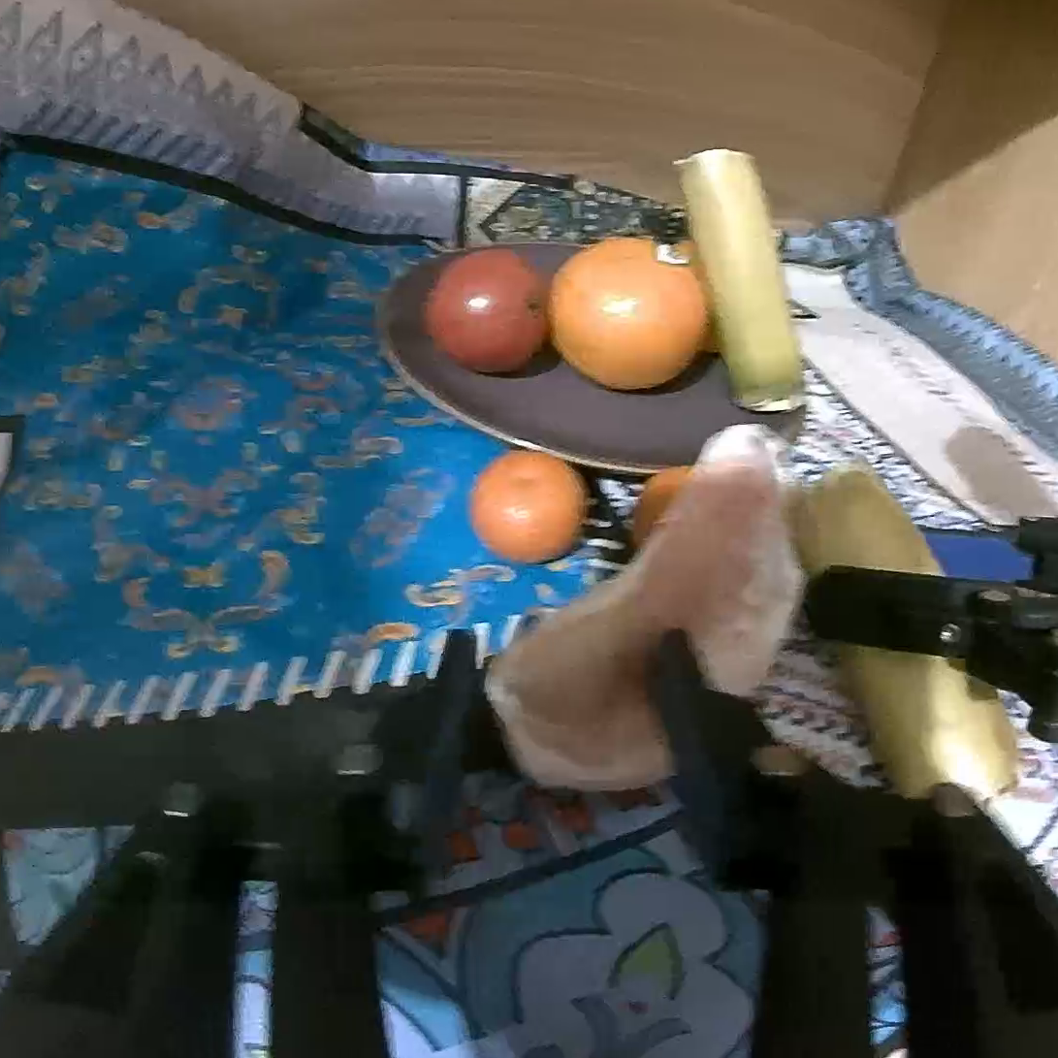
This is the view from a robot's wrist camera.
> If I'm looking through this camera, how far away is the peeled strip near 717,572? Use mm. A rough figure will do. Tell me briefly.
I'd estimate 140 millimetres.
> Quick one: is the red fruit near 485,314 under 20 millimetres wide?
nope
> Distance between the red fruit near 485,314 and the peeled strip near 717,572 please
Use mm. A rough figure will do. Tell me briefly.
Roughly 130 millimetres.
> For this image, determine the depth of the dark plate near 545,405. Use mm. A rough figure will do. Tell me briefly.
About 233 millimetres.
